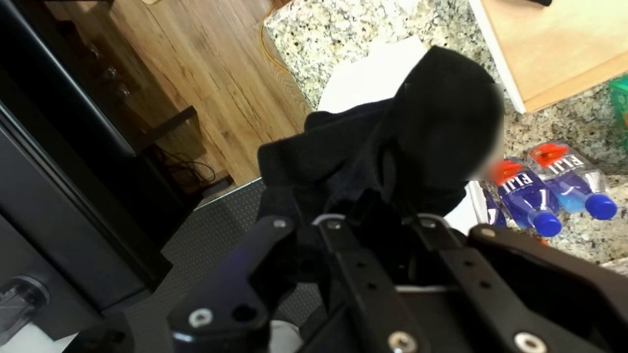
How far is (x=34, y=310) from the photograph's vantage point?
106.1 cm

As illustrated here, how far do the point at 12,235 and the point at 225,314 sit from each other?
1.233 metres

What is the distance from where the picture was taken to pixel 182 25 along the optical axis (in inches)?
57.63

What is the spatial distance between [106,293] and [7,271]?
28.6cm

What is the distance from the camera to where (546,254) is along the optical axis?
109mm

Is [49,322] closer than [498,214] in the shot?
No

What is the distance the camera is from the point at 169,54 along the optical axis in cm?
152.3

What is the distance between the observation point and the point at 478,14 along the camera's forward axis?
0.541m

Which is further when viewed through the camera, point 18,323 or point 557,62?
point 18,323

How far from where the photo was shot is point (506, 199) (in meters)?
0.559

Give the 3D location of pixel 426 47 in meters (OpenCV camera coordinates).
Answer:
(0.177, -0.209, 0.578)

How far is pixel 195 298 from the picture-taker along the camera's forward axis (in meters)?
0.091

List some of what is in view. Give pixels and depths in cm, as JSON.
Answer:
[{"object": "floor", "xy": [216, 83], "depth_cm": 155.3}]

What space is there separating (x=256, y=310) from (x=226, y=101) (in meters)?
1.584

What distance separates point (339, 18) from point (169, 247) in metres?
1.761

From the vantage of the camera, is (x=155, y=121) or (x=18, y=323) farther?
(x=155, y=121)

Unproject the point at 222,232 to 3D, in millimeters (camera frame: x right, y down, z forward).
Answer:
(-495, 291, 1885)

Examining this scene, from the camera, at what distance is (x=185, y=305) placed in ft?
0.291
